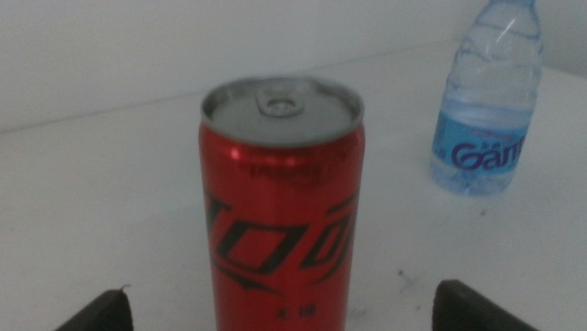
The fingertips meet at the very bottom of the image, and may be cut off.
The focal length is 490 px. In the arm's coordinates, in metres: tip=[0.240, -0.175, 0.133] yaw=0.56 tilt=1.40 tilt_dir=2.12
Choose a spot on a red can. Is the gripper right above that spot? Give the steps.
Red can: pixel (282, 139)
Where the gripper would land: below the image
Gap right in the image ≈ 0.000 m
Gap up in the image ≈ 0.047 m
Image right, in the arm's axes = (cos(yaw), sin(yaw)) = (cos(0.56), sin(0.56)) = (0.847, 0.531)
Image up, in the arm's axes = (-sin(yaw), cos(yaw)) = (-0.531, 0.847)
Move = gap right × image right + gap up × image up = 0.000 × (0.847, 0.531) + 0.047 × (-0.531, 0.847) = (-0.025, 0.040) m
New position = tip + move = (0.240, -0.175) + (-0.025, 0.040) = (0.215, -0.135) m
Length of the move = √((-0.025)² + 0.040²) = 0.047 m
Lined up (within 0.02 m)? 0.047 ≥ 0.02, so no
